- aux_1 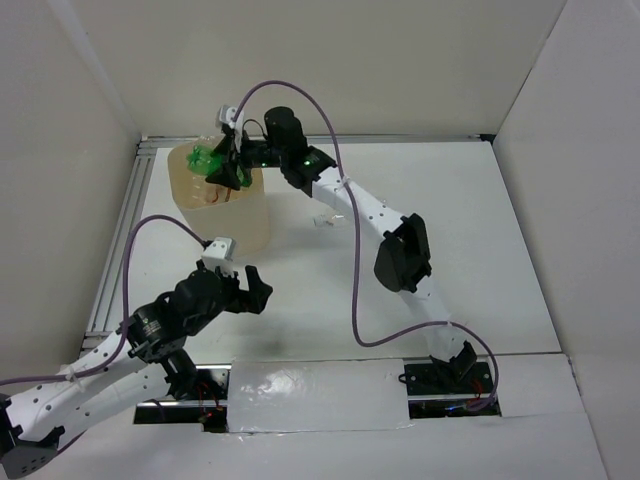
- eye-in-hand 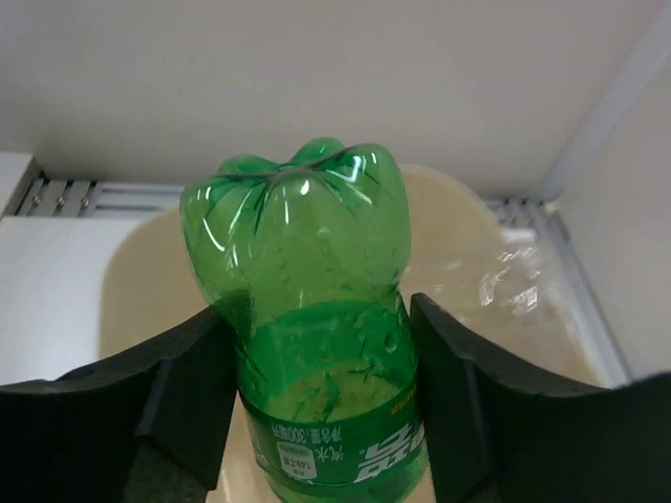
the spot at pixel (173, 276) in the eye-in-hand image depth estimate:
22 cm.
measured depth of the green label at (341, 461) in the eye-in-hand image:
11 cm.
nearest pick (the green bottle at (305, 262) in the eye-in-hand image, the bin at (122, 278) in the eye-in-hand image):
The green bottle.
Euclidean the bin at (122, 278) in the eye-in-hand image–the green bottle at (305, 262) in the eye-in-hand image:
13 cm.
